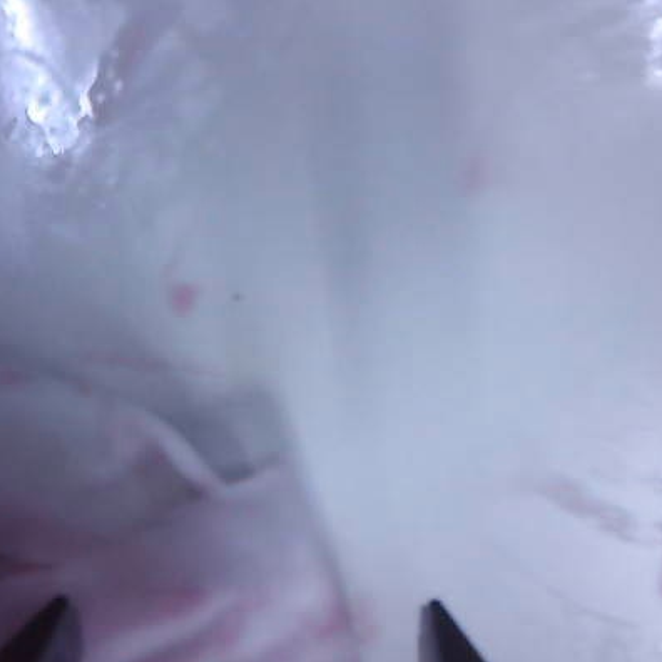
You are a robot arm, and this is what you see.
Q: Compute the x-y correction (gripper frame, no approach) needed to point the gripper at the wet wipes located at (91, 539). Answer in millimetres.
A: left by 33 millimetres / down by 26 millimetres
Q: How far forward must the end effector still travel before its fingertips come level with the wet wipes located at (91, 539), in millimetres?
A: 37 millimetres
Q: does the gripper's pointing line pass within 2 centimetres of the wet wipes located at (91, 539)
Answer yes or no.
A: no
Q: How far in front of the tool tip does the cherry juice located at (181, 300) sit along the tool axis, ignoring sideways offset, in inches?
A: 2.3 inches
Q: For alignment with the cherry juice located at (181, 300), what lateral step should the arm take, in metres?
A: left by 0.017 metres
